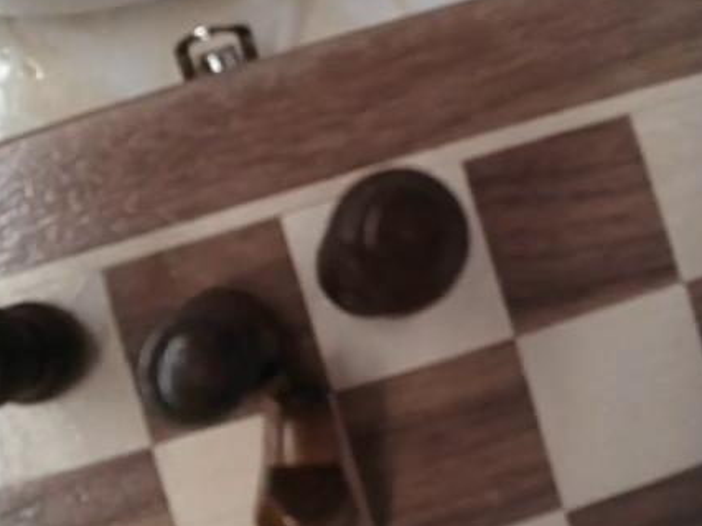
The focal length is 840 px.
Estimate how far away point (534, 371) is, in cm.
13.3
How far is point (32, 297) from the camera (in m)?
0.135
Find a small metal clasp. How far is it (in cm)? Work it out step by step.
Position in the image: (228, 46)
Opposite edges: (177, 57), (254, 39)
Span in pixels = sqrt((254 - 177)^2 + (57 - 39)^2) = 79 px
Actual span: about 1.4 cm
Depth = focal length * actual span / span in pixels = 840 * 1.4 / 79 = 14.9 cm
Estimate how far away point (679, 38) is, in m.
0.136
